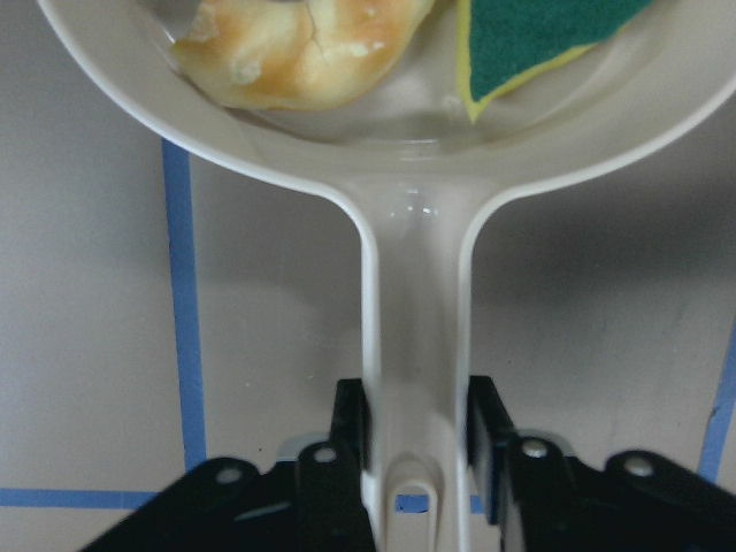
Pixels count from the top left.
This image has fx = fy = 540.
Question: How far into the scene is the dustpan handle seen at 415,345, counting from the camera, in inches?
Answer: Somewhere near 6.4 inches.

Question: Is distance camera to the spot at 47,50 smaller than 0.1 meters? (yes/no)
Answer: No

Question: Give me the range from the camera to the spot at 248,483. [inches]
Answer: Its depth is about 4.1 inches.

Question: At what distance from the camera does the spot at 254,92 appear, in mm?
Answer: Roughly 180 millimeters.

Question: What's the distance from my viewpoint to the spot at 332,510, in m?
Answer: The camera is 0.085 meters from the spot at 332,510.

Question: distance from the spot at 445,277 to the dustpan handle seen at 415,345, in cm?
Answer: About 2.3 centimeters, straight-line.

